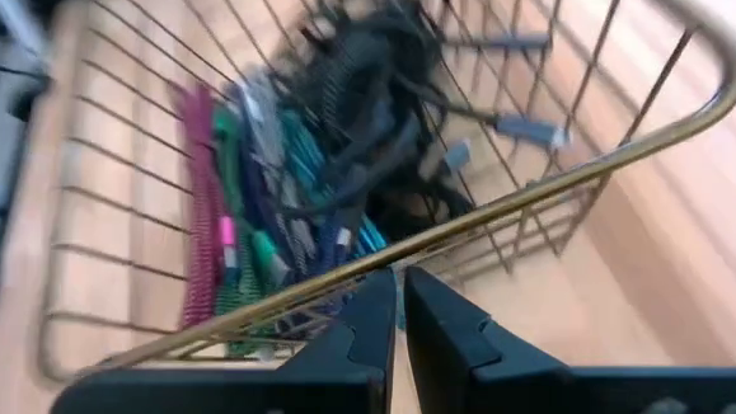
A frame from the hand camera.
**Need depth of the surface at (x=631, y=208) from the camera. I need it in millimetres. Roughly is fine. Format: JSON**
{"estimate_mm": 224}

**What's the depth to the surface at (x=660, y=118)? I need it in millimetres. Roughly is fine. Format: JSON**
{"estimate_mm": 239}

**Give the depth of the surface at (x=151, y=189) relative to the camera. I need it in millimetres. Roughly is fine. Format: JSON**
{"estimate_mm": 344}

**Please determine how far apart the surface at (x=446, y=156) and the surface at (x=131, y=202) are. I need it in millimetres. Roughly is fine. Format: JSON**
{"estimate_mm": 265}

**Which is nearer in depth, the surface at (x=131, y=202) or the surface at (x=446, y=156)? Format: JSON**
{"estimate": "surface at (x=446, y=156)"}

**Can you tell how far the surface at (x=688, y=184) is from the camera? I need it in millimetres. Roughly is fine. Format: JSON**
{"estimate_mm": 221}

